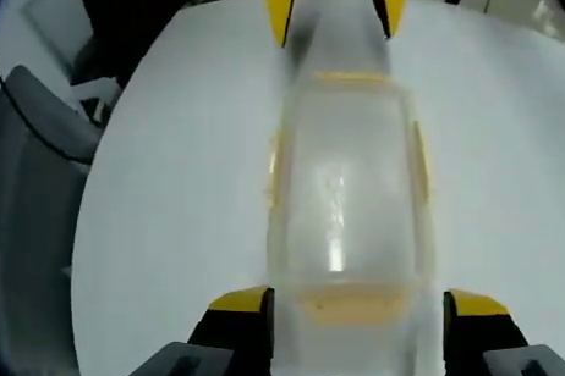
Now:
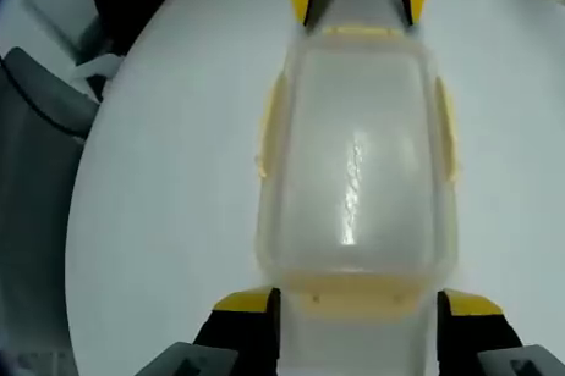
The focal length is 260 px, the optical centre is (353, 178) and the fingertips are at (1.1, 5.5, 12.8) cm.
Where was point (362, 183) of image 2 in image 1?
[350, 208]
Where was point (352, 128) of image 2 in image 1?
[341, 158]
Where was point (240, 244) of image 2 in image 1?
[243, 256]
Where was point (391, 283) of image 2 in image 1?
[380, 289]
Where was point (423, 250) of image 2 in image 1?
[406, 261]
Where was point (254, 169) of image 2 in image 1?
[261, 198]
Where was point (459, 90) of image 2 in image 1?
[436, 117]
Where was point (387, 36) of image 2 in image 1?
[370, 80]
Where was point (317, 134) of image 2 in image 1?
[311, 166]
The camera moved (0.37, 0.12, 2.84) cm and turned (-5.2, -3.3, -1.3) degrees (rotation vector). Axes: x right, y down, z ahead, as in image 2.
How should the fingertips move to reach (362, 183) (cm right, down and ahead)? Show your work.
Match in image 1: (350, 208)
Lens distortion: small
With the camera's turn undone = (350, 208) rotated by (5.2, 3.3, 1.3) degrees = (365, 184)
Disparity in x = 365 - 362 = 3 px, too small to triangulate
Depth ≈ 15.0 cm
Right of the camera = (x - centre x) · depth / focal length = (362 - 353) · 15.0 / 260 = 0.5 cm
Down from the camera = (y - centre y) · depth / focal length = (183 - 178) · 15.0 / 260 = 0.3 cm
From the fingertips = (right, down, depth) - fingertips = (0.5, 0.3, 15.0) - (1.1, 5.5, 12.8) = (-0.6, -5.2, 2.2) cm
Would the fingertips close on that exact spot? no
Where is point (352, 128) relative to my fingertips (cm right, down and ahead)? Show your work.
Match in image 1: (341, 158)
Lens distortion: small
With the camera's turn undone = (341, 158) rotated by (5.2, 3.3, 1.3) degrees = (357, 134)
Disparity in y = 134 - 128 = 6 px, too small to triangulate
Depth ≈ 16.1 cm
Right of the camera = (x - centre x) · depth / focal length = (352 - 353) · 16.1 / 260 = -0.1 cm
Down from the camera = (y - centre y) · depth / focal length = (128 - 178) · 16.1 / 260 = -3.1 cm
From the fingertips = (right, down, depth) - fingertips = (-0.1, -3.1, 16.1) - (1.1, 5.5, 12.8) = (-1.2, -8.6, 3.3) cm
Would the fingertips close on that exact spot? no
